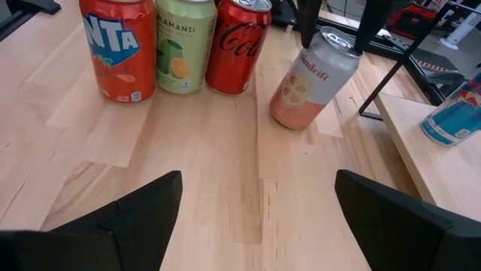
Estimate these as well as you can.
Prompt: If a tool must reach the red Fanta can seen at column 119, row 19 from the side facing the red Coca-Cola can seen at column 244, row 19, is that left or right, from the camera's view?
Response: right

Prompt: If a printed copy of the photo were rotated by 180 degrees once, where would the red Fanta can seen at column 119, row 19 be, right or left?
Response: right

